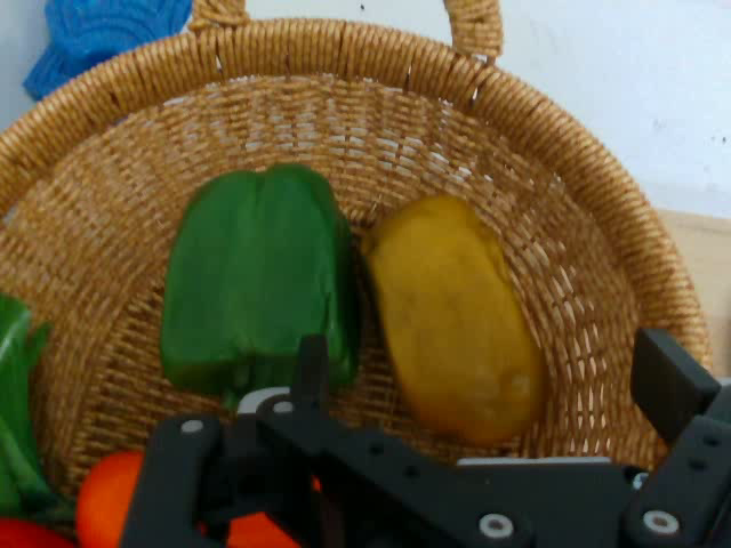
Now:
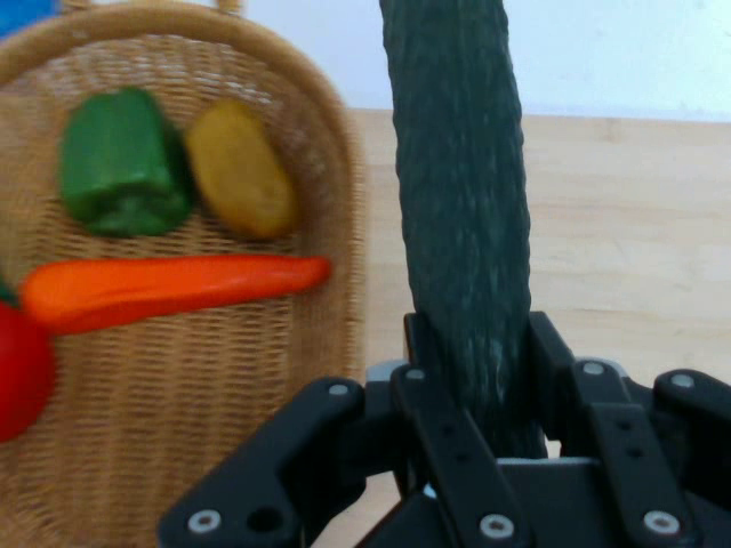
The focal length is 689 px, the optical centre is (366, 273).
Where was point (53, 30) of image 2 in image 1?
[173, 55]
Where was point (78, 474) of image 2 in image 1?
out of view
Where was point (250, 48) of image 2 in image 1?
[492, 113]
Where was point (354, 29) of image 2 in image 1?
[611, 63]
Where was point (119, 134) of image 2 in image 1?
[267, 252]
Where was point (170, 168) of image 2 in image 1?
[341, 312]
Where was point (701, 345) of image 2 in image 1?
out of view
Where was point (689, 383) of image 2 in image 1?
out of view
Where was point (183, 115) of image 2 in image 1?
[350, 193]
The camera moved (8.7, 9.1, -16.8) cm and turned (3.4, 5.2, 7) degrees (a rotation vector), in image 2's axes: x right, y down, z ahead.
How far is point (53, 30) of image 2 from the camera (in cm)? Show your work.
Same point in image 1: (173, 55)
Lens distortion: small
Corrected for the turn = (173, 55) rotated by (-3.4, -5.2, -7) degrees = (84, 122)
Shift in y = 122 - 30 = 92 px
Pixels from centre = 122 - 273 = -151 px
Depth = (focal length · move down - pixels from centre · move ahead) / shift = (689 · 9.1 - (-151) · (-16.8)) / 92 = (6269.9 - 2536.8) / 92 = 3733.1 / 92 = 40.6 cm
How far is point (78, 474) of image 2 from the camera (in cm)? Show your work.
Same point in image 1: out of view, so can't triangulate
Depth by eye ≈ 39.4 cm
